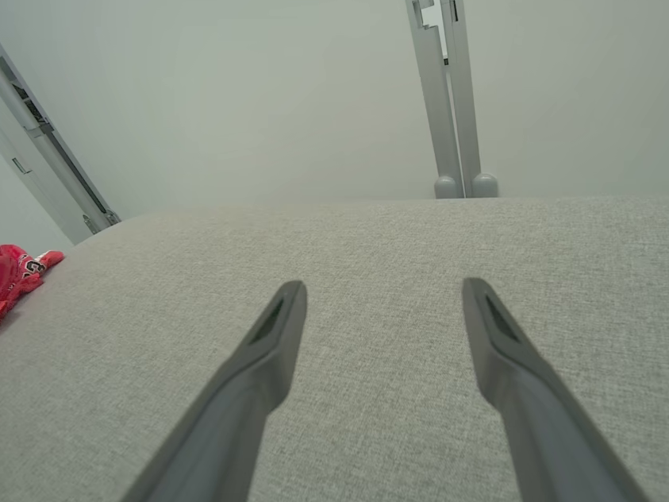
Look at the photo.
Question: Point to a grey post. Don't guess: give "absent" if it isn't shown.
Answer: [459, 94]

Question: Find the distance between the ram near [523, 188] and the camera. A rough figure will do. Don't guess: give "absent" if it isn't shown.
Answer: absent

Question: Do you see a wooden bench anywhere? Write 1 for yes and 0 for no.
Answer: 0

